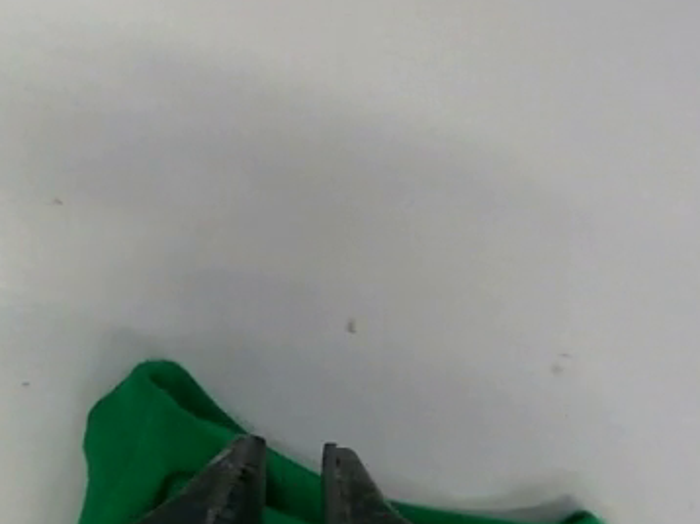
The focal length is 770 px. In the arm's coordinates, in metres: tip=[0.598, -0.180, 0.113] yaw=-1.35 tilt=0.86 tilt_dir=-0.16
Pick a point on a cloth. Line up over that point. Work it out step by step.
Cloth: at (157, 429)
Spot straight below the gripper: (189, 399)
Gap right in the picture ~ -0.010 m
Gap up in the picture ~ -0.007 m
Picture right, in the arm's axes = (cos(yaw), sin(yaw)) = (cos(-1.35), sin(-1.35)) = (0.219, -0.976)
Picture up, in the arm's axes = (-sin(yaw), cos(yaw)) = (0.976, 0.219)
Move = gap right * picture right + gap up * picture up = -0.010 * (0.219, -0.976) + (-0.007) * (0.976, 0.219) = (-0.009, 0.008) m
New position = tip + move = (0.598, -0.180) + (-0.009, 0.008) = (0.589, -0.172) m
Length of the move = sqrt((-0.009)**2 + 0.008**2) = 0.012 m
Already lined up (within 0.02 m)? 0.012 < 0.02, so yes
